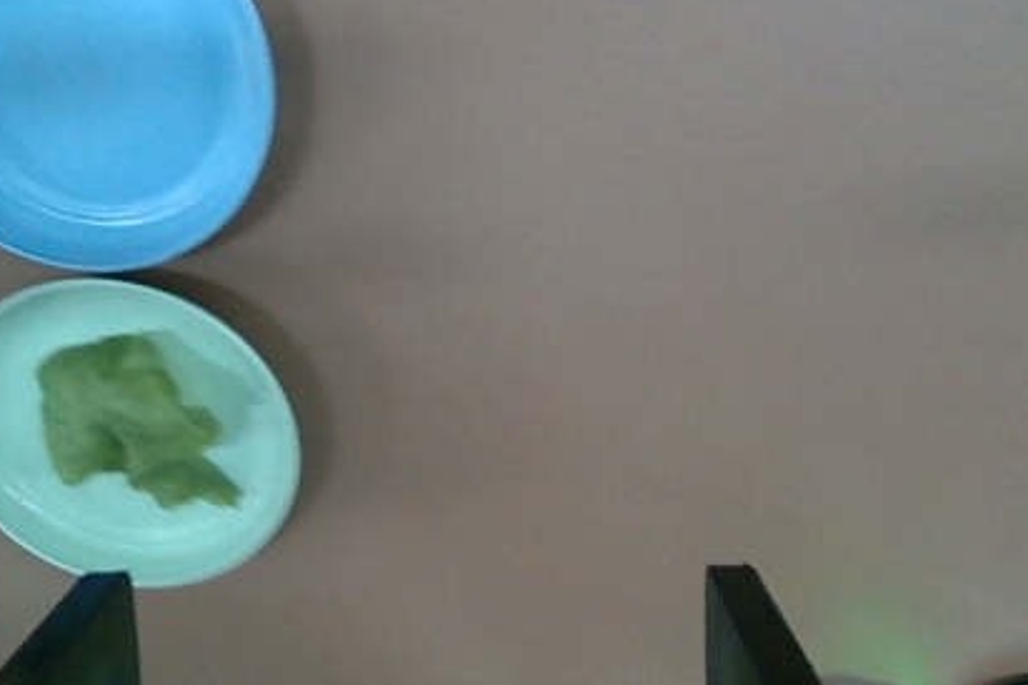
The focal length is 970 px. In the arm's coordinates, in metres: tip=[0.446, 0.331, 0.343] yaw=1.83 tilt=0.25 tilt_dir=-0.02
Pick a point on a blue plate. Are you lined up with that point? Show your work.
Blue plate: at (68, 56)
Spot straight below the gripper: (505, 111)
Gap right in the image ≈ -0.217 m
Gap up in the image ≈ 0.030 m
Image right, in the arm's axes = (cos(yaw), sin(yaw)) = (cos(1.83), sin(1.83)) = (-0.256, 0.967)
Image up, in the arm's axes = (-sin(yaw), cos(yaw)) = (-0.967, -0.256)
Move = gap right · image right + gap up · image up = -0.217 · (-0.256, 0.967) + 0.030 · (-0.967, -0.256) = (0.027, -0.218) m
New position = tip + move = (0.446, 0.331) + (0.027, -0.218) = (0.473, 0.113) m
Distance to move = √(0.027² + (-0.218)²) = 0.220 m
Lined up (within 0.02 m)? 0.220 ≥ 0.02, so no
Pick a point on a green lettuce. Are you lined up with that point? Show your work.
Green lettuce: at (118, 413)
Spot straight below the gripper: (505, 111)
Gap right in the image ≈ -0.206 m
Gap up in the image ≈ -0.157 m
Image right, in the arm's axes = (cos(yaw), sin(yaw)) = (cos(1.83), sin(1.83)) = (-0.256, 0.967)
Image up, in the arm's axes = (-sin(yaw), cos(yaw)) = (-0.967, -0.256)
Move = gap right · image right + gap up · image up = -0.206 · (-0.256, 0.967) + (-0.157) · (-0.967, -0.256) = (0.205, -0.159) m
New position = tip + move = (0.446, 0.331) + (0.205, -0.159) = (0.651, 0.172) m
Distance to move = √(0.205² + (-0.159)²) = 0.259 m
Lined up (within 0.02 m)? 0.259 ≥ 0.02, so no
